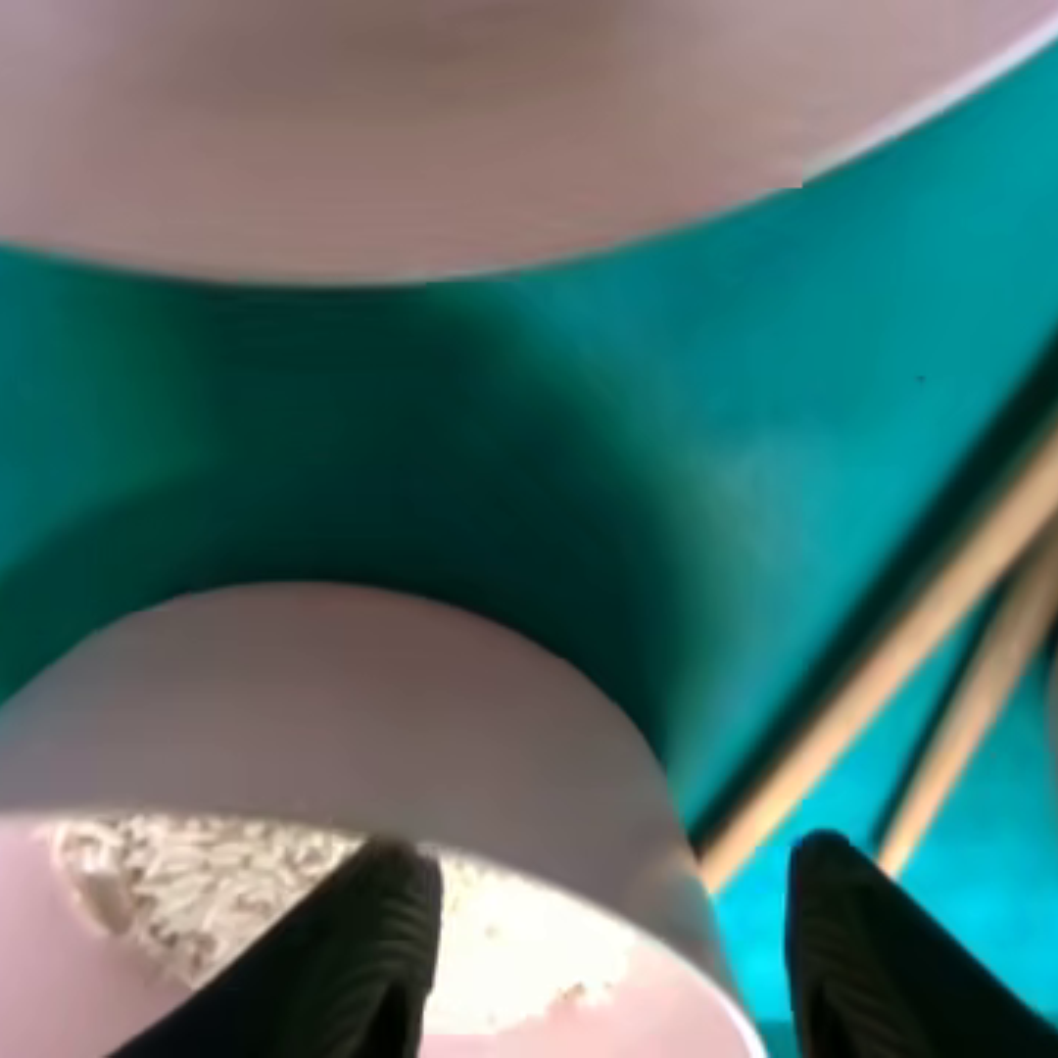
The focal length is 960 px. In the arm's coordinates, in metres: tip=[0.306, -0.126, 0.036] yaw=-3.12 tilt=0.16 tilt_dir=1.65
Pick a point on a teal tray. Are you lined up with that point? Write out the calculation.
Teal tray: pixel (636, 445)
Spot straight below the gripper: (607, 840)
Offset right in the picture: about 0.004 m
Offset up in the picture: about 0.026 m
Picture right, in the arm's axes = (cos(yaw), sin(yaw)) = (cos(-3.12), sin(-3.12)) = (-1.000, -0.022)
Picture up, in the arm's axes = (-sin(yaw), cos(yaw)) = (0.022, -1.000)
Move = offset right * picture right + offset up * picture up = 0.004 * (-1.000, -0.022) + 0.026 * (0.022, -1.000) = (-0.003, -0.026) m
Goal = tip + move = (0.306, -0.126) + (-0.003, -0.026) = (0.303, -0.152) m
Length of the move = sqrt((-0.003)^2 + (-0.026)^2) = 0.026 m
Lined up (within 0.02 m)? 0.026 >= 0.02, so no
